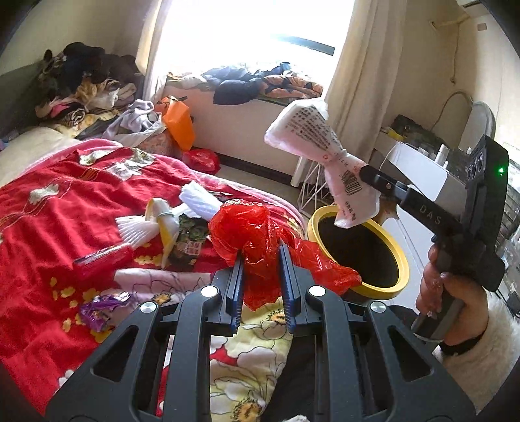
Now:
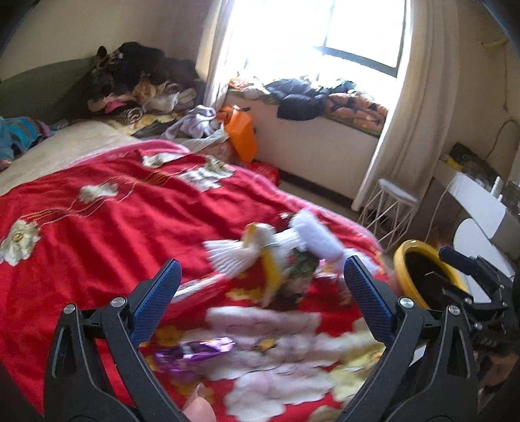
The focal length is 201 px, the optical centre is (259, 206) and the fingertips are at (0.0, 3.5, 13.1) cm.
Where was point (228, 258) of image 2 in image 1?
[133, 230]
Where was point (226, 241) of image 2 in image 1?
[132, 216]
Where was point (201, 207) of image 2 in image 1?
[121, 192]
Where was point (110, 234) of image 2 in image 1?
[51, 225]
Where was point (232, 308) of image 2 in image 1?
[134, 269]
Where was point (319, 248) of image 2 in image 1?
[202, 213]
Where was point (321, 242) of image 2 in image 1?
[202, 207]
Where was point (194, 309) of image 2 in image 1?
[105, 272]
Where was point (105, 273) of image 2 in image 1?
[48, 254]
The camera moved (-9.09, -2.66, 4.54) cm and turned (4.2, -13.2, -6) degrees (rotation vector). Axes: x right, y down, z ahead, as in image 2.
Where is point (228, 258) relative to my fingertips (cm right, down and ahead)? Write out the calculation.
In image 1: (133, 230)
Lens distortion: too large to triangulate
Estimated depth ~ 24.9 cm
Right of the camera ~ -4.0 cm
Down from the camera ~ 6.6 cm
From the fingertips = (right, down, depth) - fingertips = (-4.0, 6.6, 24.9) - (0.0, 3.5, 13.1) = (-4.0, 3.1, 11.8) cm
If I closed now, would that point be between the fingertips? no
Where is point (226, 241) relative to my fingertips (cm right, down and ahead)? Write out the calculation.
In image 1: (132, 216)
Lens distortion: too large to triangulate
Estimated depth ~ 26.3 cm
Right of the camera ~ -4.5 cm
Down from the camera ~ 4.6 cm
From the fingertips = (right, down, depth) - fingertips = (-4.5, 4.6, 26.3) - (0.0, 3.5, 13.1) = (-4.5, 1.1, 13.2) cm
If I closed now, would that point be between the fingertips? no
